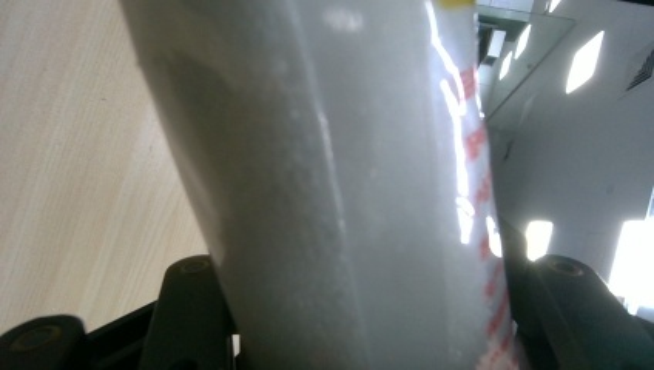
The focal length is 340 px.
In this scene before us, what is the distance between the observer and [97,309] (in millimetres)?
239

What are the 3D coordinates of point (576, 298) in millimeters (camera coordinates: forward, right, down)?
(65, 49, 22)

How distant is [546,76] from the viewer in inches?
107.37

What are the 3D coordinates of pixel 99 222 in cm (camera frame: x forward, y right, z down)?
(21.7, -14.8, 2.5)

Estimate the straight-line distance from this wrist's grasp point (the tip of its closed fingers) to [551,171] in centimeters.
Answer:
301.4

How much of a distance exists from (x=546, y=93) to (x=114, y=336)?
10.860 feet

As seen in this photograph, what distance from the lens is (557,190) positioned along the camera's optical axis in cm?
250.3

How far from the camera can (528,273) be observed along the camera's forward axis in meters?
0.073

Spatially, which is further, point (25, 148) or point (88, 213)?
point (88, 213)

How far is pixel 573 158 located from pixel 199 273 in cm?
297.3

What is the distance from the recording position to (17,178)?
16.1 cm

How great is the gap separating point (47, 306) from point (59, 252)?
0.115ft

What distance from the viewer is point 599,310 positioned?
0.062 meters

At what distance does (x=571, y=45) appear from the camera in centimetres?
253.7

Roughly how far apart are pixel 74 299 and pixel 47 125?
119 mm

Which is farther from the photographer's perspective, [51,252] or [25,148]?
[51,252]

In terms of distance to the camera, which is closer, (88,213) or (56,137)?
(56,137)

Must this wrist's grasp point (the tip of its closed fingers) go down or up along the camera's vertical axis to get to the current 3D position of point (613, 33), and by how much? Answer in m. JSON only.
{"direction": "up", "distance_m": 1.019}

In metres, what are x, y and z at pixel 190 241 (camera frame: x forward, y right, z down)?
(0.332, -0.135, 0.056)

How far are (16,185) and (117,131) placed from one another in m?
0.061

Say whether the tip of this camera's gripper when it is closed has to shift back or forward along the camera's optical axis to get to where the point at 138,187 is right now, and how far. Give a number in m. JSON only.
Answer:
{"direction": "forward", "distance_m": 0.128}

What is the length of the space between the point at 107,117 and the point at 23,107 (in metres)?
0.045

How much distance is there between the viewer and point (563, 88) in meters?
2.556

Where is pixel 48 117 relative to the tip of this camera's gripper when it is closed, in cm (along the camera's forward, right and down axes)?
(5.3, -14.7, -4.0)

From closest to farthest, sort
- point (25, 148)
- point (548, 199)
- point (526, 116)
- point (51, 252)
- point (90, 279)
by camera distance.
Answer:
point (25, 148)
point (51, 252)
point (90, 279)
point (548, 199)
point (526, 116)

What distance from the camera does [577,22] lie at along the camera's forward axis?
8.218 feet

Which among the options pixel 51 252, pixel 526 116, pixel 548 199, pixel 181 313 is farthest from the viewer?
pixel 526 116
